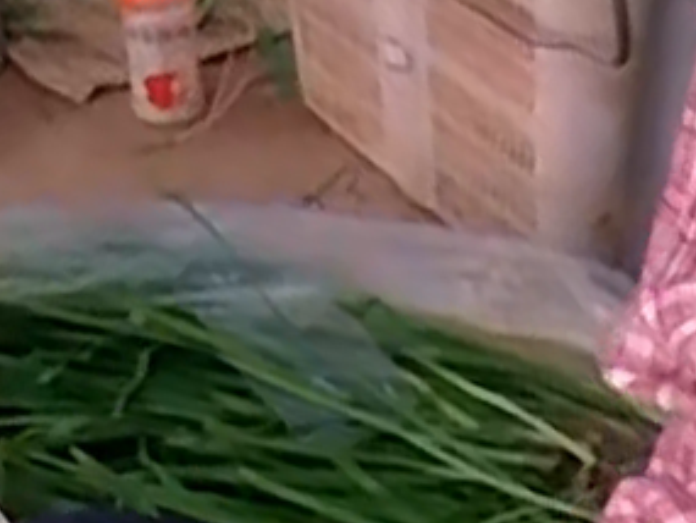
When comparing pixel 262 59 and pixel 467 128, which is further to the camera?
pixel 262 59

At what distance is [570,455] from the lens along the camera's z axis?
939 millimetres

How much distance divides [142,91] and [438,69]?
33.8 centimetres

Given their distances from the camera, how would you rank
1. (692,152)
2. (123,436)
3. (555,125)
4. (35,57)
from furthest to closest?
(35,57), (555,125), (123,436), (692,152)

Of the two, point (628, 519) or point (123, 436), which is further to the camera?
point (123, 436)

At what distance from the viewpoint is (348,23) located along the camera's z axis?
125.6 centimetres

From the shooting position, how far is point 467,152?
1167 mm

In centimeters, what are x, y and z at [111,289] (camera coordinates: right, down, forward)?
(-13.3, 1.6, 88.6)

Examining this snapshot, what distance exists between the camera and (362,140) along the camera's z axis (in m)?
1.29

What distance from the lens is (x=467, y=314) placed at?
3.104 feet

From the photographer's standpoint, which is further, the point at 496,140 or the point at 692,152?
the point at 496,140

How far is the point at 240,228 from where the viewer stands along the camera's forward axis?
0.93 meters

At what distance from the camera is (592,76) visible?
3.413ft

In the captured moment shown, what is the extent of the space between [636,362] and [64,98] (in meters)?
1.08

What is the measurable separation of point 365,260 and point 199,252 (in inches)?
3.87

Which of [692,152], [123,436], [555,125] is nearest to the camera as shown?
[692,152]

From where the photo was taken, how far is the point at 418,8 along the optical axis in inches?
44.89

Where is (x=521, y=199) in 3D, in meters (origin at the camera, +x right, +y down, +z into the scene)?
(0.123, -0.044, 1.139)

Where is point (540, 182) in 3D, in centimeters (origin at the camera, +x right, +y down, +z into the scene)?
(13.4, -5.5, 111.6)

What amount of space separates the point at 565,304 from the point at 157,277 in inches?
9.48

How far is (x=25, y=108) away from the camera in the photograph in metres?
1.41

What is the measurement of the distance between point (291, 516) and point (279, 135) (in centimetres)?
64.7

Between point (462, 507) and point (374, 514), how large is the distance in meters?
0.06
